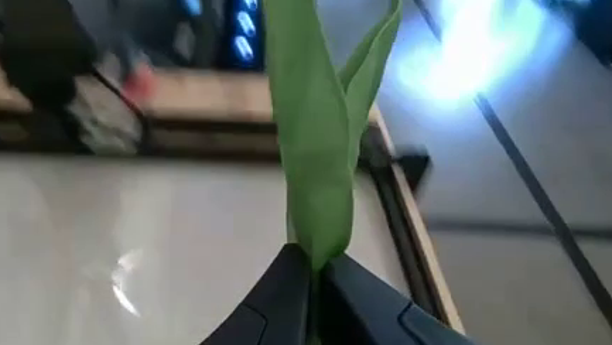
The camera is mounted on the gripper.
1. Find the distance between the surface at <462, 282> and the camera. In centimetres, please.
145.1 centimetres
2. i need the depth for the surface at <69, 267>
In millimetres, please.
386 millimetres
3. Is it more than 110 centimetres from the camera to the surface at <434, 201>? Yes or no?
Yes
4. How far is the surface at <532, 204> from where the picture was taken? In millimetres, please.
1774 millimetres
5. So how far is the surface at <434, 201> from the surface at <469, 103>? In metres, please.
0.742 metres
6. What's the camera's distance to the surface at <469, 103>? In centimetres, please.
222.4 centimetres
